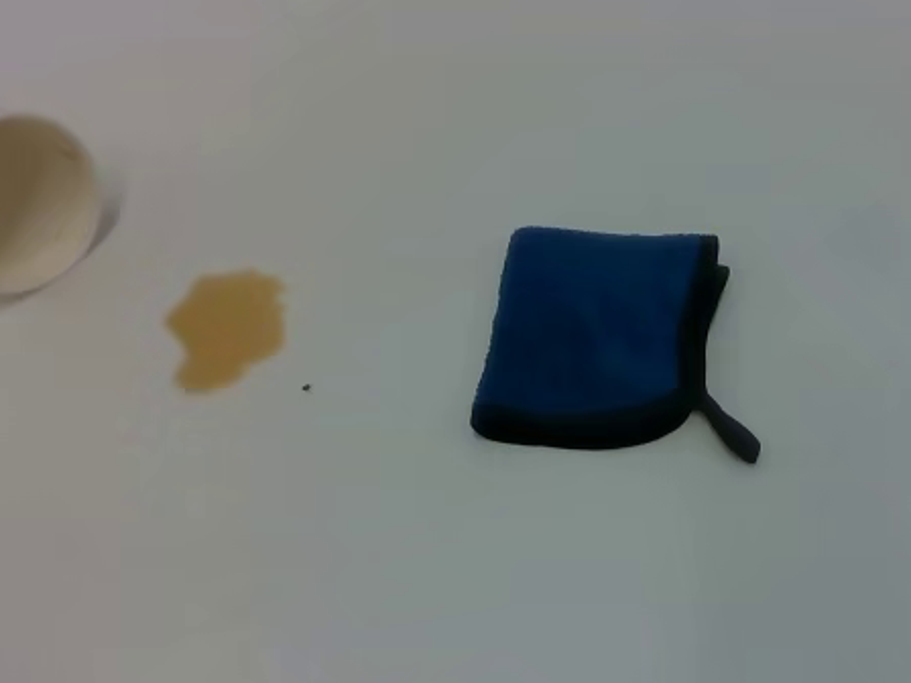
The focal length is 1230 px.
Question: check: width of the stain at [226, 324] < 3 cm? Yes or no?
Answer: No

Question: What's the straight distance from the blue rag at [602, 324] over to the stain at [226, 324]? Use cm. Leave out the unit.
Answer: 18.7

